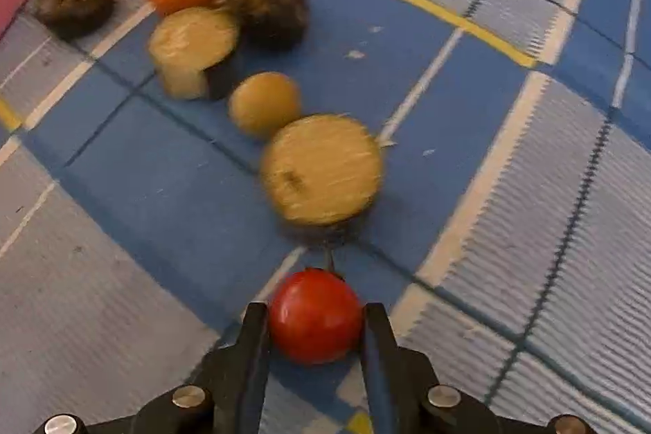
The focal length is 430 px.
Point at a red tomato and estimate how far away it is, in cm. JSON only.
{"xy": [315, 315], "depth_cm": 10.7}
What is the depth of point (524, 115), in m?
0.152
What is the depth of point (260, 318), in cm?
11.1
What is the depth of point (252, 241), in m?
0.138
